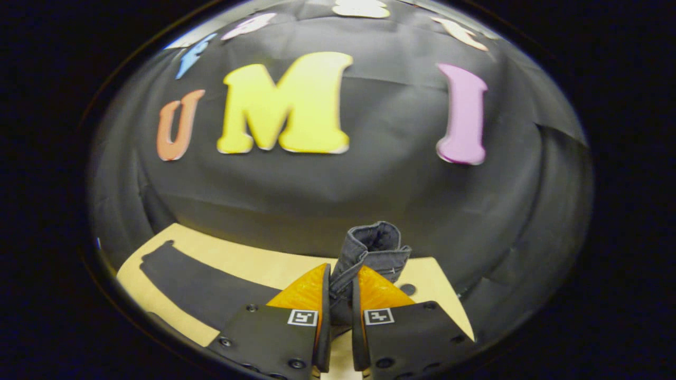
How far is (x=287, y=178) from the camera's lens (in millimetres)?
361

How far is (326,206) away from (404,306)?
317 millimetres

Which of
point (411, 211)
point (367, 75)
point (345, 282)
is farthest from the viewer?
point (411, 211)

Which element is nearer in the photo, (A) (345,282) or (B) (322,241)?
(A) (345,282)

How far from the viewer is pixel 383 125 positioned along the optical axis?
309 millimetres

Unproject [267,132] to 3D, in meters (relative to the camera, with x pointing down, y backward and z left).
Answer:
(-0.157, -0.334, 0.161)

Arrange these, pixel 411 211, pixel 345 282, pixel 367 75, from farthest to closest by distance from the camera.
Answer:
pixel 411 211 > pixel 367 75 > pixel 345 282

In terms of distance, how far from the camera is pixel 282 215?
1.310 feet

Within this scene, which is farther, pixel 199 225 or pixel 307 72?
pixel 199 225

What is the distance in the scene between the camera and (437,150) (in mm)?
312

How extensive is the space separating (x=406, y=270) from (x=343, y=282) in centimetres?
46.4

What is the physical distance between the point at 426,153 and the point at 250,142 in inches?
15.72

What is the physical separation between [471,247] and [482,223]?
4.13 inches

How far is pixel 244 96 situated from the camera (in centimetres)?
30.1

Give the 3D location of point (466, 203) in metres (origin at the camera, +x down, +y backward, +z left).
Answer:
(0.028, -0.360, -0.339)

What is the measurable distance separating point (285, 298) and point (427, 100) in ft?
1.387

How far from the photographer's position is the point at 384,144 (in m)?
0.317

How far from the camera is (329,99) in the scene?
296 mm

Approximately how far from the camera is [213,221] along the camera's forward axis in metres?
0.431

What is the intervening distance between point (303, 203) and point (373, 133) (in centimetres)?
23.0

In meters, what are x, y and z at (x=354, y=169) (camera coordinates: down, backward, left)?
(-0.057, -0.334, -0.031)

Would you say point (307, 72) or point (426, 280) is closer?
point (307, 72)

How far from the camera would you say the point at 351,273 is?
10.0 cm
